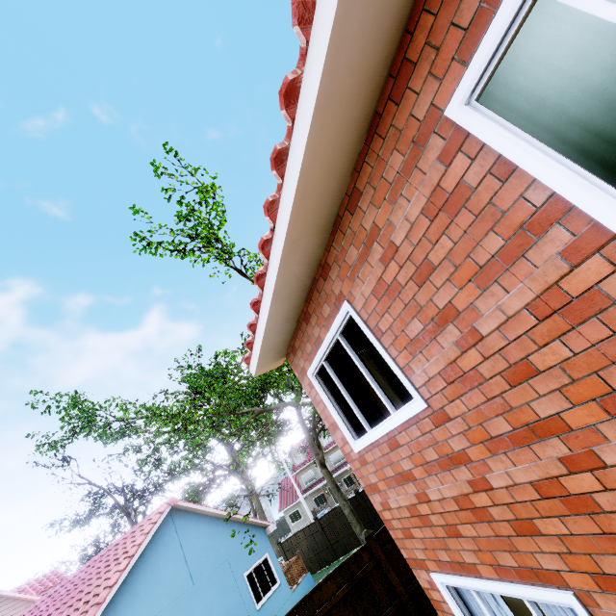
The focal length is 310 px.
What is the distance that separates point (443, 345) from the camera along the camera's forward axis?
2.63 metres

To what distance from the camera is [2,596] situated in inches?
782

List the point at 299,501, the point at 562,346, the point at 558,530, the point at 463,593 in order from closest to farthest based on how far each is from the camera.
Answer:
1. the point at 562,346
2. the point at 558,530
3. the point at 463,593
4. the point at 299,501

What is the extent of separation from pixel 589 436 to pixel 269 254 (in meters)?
3.16

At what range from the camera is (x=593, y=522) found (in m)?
2.05

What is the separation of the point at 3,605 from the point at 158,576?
18.7 metres

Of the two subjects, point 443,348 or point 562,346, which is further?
point 443,348

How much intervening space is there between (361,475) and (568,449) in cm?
321

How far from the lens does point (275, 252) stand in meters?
3.37

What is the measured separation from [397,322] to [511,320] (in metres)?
1.06

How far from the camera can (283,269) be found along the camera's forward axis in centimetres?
351

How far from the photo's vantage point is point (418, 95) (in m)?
2.15

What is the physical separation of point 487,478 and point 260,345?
326 centimetres

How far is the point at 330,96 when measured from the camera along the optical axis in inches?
85.4

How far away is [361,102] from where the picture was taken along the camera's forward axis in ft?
7.69

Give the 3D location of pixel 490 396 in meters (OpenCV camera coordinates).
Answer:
(1.42, 0.69, 2.41)

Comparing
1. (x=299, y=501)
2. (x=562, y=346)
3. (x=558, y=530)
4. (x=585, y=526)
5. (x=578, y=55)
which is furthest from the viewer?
(x=299, y=501)

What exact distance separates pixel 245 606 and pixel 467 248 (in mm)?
17408

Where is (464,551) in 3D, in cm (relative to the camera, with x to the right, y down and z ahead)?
(164, 254, 322)

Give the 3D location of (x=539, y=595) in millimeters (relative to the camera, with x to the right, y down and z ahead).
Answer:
(1927, 2392, 2564)

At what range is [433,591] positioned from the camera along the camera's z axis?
13.0 feet

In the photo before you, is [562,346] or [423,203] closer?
[562,346]

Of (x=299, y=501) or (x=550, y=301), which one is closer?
(x=550, y=301)
